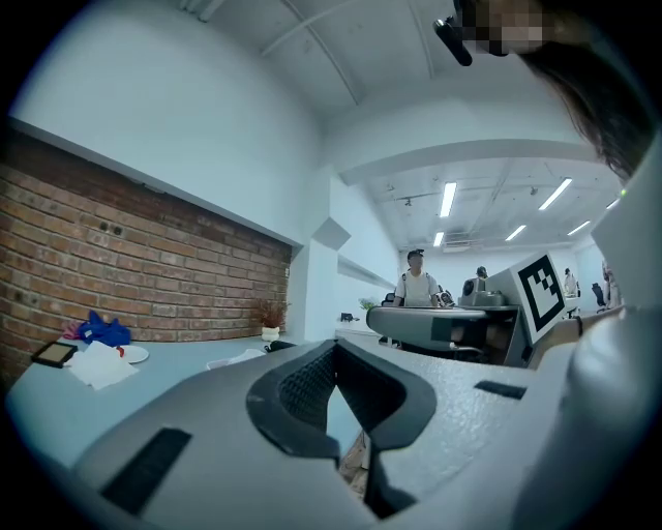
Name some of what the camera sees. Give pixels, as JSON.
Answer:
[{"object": "tissue", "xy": [239, 358]}]

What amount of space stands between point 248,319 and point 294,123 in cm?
165.8

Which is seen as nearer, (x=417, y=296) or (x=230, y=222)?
(x=230, y=222)

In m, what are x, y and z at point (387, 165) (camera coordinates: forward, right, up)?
(1.172, 0.473, 0.852)

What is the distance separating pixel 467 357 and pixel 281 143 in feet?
4.767

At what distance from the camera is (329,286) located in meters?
1.334

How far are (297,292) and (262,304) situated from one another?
31.4cm

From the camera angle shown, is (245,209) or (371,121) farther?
(371,121)

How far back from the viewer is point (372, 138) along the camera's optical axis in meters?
1.192

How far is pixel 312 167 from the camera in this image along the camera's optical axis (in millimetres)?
1349

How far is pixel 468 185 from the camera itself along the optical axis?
7.943ft

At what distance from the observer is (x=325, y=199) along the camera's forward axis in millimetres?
1171

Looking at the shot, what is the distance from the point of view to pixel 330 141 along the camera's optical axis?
1.475 meters

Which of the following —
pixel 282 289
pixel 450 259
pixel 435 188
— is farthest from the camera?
pixel 450 259

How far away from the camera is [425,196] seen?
293.0 cm

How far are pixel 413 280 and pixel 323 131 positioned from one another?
2.113m

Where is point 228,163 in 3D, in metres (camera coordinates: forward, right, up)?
(0.662, -0.560, 0.544)

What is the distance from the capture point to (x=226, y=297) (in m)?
0.765
